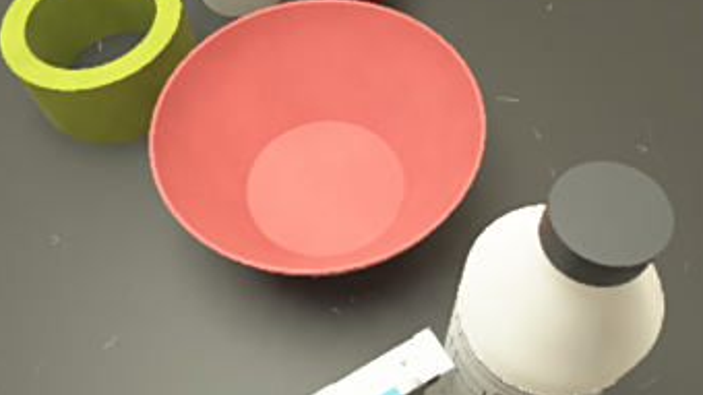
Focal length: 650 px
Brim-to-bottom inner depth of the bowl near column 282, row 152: 5.8 centimetres
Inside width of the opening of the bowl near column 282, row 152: 15.6 centimetres
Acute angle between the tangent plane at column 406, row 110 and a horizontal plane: 55°
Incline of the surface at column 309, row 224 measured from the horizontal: 0°
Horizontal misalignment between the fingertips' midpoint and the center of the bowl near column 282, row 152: 17.9 centimetres
